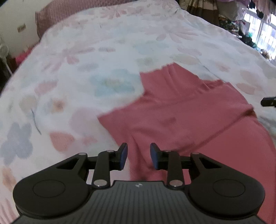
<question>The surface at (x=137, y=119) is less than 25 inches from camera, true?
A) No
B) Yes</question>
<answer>B</answer>
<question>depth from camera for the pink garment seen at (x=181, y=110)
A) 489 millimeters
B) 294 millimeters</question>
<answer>B</answer>
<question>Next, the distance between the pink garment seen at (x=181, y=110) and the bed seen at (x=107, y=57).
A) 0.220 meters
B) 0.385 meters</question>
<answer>B</answer>
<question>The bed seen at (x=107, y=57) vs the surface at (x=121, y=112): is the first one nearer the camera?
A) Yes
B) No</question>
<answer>B</answer>
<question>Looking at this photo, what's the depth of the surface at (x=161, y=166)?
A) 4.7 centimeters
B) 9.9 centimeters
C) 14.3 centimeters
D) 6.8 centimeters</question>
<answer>B</answer>
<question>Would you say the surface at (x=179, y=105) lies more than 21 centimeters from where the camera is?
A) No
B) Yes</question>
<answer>B</answer>
